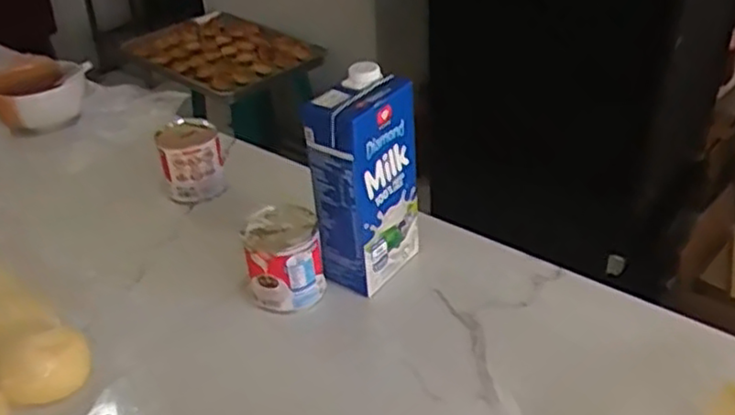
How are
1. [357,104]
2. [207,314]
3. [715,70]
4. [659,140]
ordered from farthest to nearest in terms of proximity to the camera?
[715,70], [659,140], [207,314], [357,104]

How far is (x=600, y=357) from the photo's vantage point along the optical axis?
0.598m

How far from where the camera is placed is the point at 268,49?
174.9 centimetres

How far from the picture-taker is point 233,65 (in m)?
1.778

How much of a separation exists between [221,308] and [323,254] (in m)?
0.109

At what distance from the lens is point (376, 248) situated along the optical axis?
0.660 meters

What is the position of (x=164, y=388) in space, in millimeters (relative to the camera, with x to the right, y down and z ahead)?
(-186, 165, 644)

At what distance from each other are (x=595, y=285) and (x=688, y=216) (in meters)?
1.047

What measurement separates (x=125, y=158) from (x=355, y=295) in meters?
0.316

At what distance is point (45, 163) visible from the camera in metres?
0.896

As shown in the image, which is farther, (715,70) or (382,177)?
(715,70)

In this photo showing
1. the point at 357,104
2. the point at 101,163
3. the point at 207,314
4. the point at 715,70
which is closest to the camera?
the point at 357,104

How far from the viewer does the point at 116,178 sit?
2.612ft

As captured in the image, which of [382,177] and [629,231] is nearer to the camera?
[382,177]

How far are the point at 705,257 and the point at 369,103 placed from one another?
122.5cm

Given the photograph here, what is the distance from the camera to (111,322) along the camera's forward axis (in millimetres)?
691

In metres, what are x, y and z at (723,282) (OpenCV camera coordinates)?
(0.776, 0.163, 1.534)

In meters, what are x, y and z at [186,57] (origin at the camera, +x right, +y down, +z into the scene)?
(-0.450, -0.373, 1.750)

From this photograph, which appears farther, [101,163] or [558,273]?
[101,163]

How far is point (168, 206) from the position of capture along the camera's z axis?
825 mm

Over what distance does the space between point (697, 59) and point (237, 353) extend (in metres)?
1.111

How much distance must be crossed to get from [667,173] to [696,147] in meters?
0.210

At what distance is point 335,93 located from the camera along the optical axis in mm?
591
